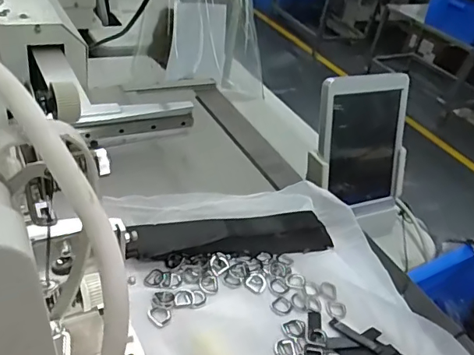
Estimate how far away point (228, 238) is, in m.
0.483
